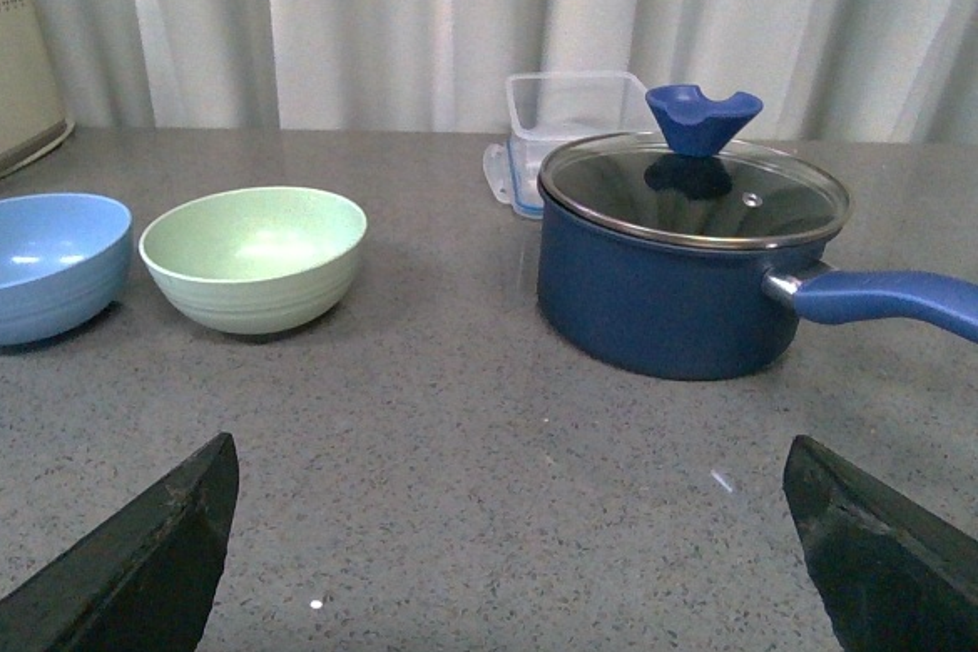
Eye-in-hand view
- On a centred gripper, which side is a bumper pad against the blue bowl at x=47, y=285 least needed, right or left?
- right
- Which way should the camera pan to bring the pot at x=682, y=269 to the centre of the view, right or left?
- right
- Which side of centre would the green bowl at x=251, y=261 appear on in a copy of this photo wrongly mirrored left-to-right once, right or left?
- right
